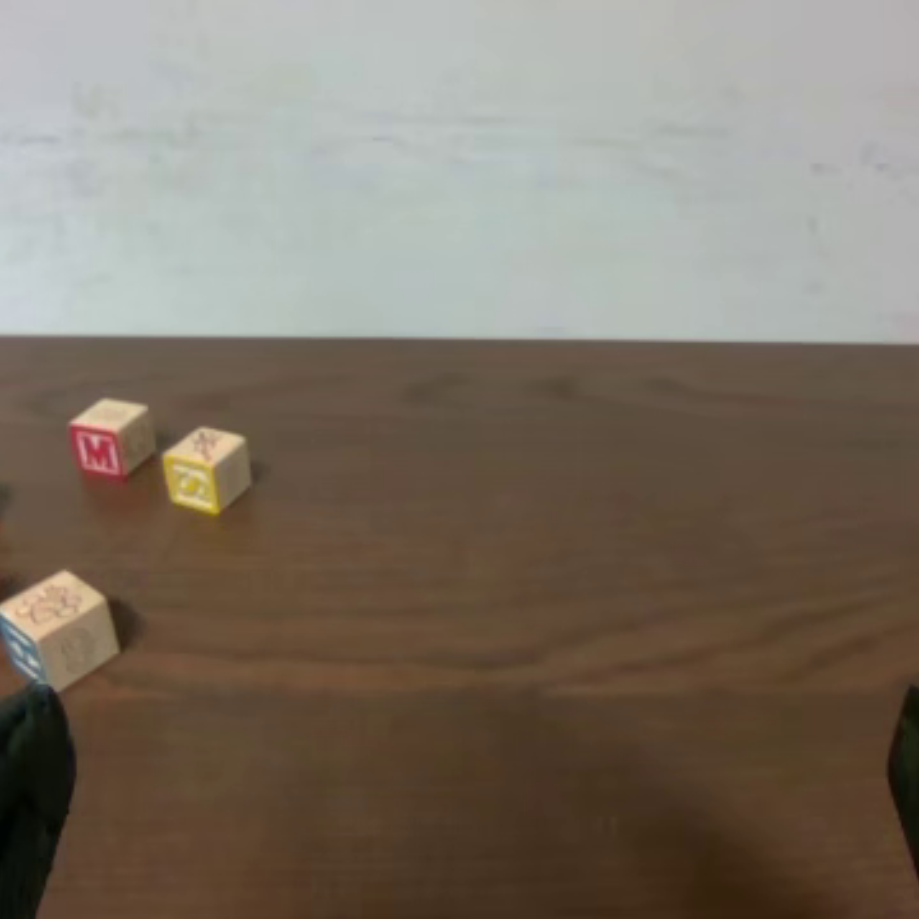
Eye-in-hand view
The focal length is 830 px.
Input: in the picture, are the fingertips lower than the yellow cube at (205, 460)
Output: Yes.
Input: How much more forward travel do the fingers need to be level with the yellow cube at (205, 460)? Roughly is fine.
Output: About 30 cm, forward only.
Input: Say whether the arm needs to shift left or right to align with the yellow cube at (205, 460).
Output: I'm going with left.
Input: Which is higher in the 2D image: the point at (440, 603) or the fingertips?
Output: In the 2D image, the point at (440, 603) appears higher than the fingertips.
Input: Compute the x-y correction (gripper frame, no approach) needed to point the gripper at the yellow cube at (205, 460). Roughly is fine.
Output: Shift 13 cm to the left and 10 cm down.
